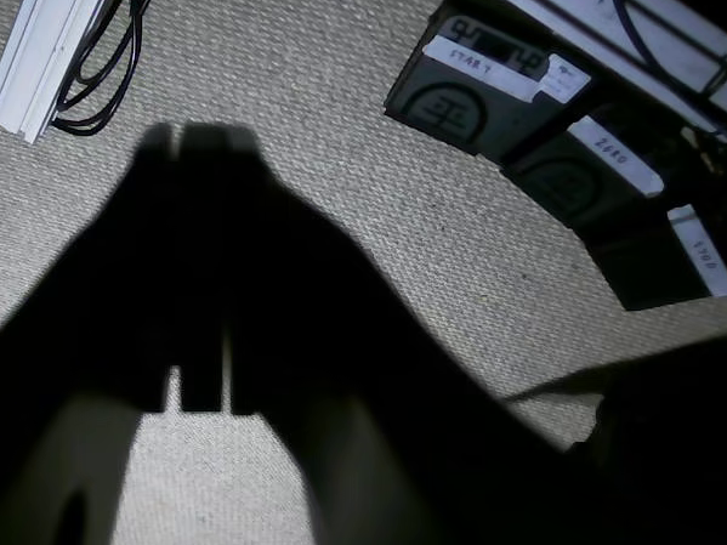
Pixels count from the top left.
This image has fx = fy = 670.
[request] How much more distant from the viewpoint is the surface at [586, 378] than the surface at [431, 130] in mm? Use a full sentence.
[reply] Along the optical axis, the surface at [586, 378] is offset behind the surface at [431, 130] by 221 mm.
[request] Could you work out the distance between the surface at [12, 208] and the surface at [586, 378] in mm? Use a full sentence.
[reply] As the crow flies, the surface at [12, 208] to the surface at [586, 378] is 690 mm.
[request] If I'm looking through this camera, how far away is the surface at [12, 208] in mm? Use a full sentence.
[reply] The surface at [12, 208] has a depth from the camera of 719 mm.
